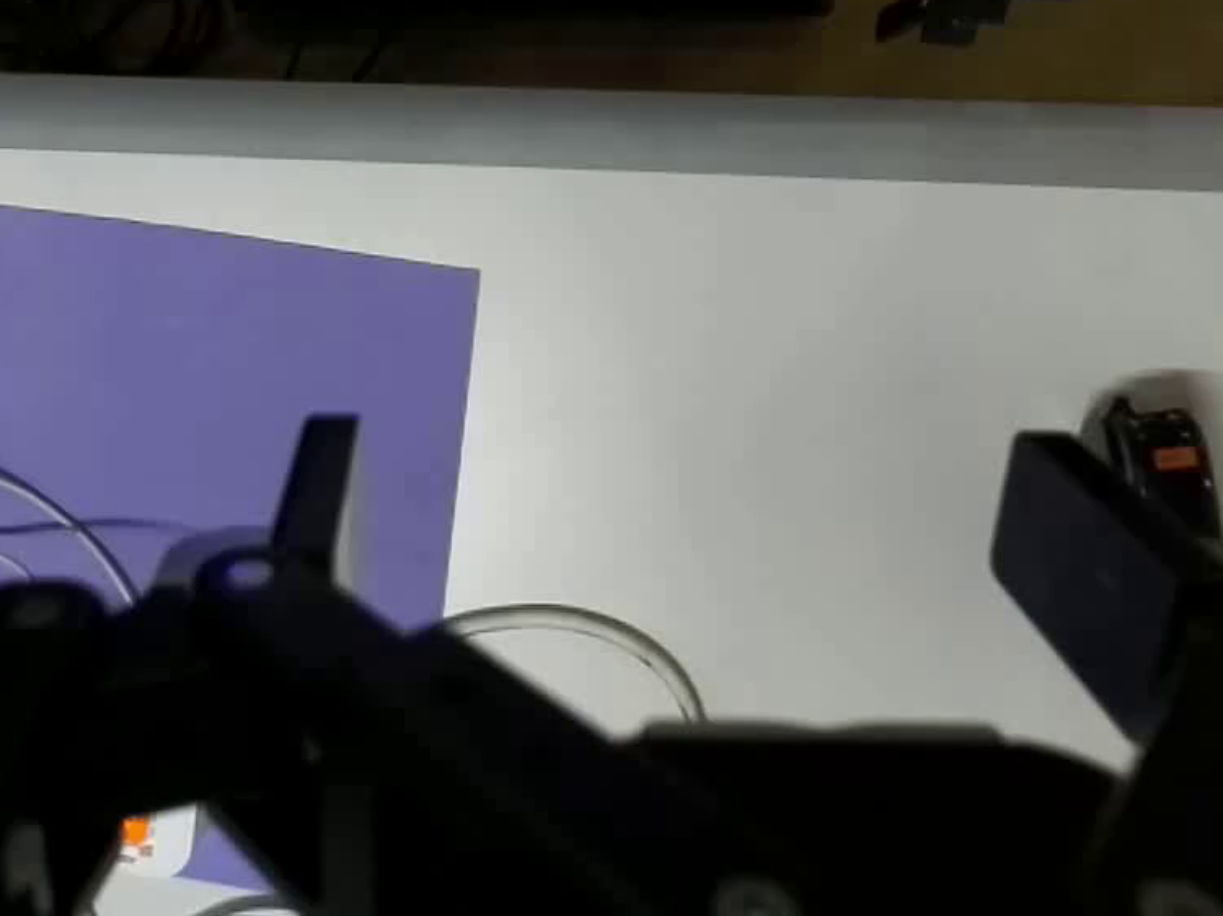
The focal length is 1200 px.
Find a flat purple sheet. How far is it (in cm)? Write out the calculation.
Pixel: (196, 347)
Opposite edges: (177, 540), (213, 232)
Apparent span = √((213 - 177)² + (540 - 232)²) = 310 px
True span ≈ 15.1 cm
Depth = focal length · true span / apparent span = 1200 · 15.1 / 310 = 58.5 cm
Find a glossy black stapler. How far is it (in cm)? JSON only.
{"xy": [1174, 458], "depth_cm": 48.4}
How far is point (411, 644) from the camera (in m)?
0.097
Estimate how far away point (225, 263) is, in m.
0.560
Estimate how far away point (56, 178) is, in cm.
56.4
